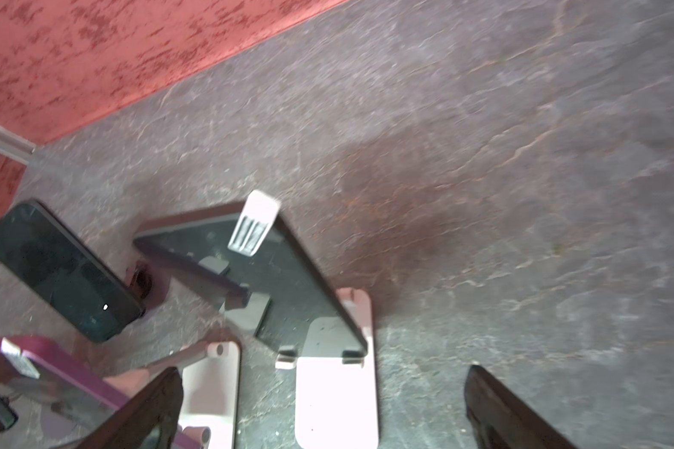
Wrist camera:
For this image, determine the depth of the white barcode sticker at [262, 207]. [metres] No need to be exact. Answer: From the viewpoint of this photo, the white barcode sticker at [262, 207] is 0.10 m away.
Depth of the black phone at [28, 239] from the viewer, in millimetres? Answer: Seen from the camera, the black phone at [28, 239] lies at a depth of 273 mm.
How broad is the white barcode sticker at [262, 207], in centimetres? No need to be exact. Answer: Width-wise, the white barcode sticker at [262, 207] comes in at 1 cm.
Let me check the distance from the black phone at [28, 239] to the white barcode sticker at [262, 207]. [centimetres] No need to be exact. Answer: The vector from the black phone at [28, 239] to the white barcode sticker at [262, 207] has a length of 31 cm.
